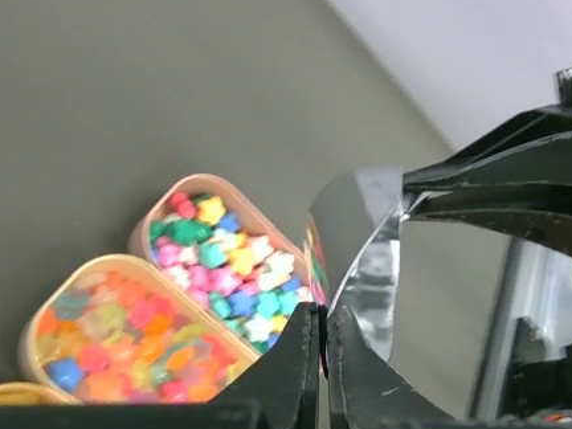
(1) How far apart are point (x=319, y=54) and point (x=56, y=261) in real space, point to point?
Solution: about 39.7 cm
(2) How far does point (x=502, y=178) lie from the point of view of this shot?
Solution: about 21.6 cm
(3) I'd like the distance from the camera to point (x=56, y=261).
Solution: about 37.5 cm
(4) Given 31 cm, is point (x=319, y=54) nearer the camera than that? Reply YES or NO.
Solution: NO
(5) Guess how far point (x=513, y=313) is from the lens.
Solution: about 68.0 cm
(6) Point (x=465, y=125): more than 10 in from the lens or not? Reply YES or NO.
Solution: YES
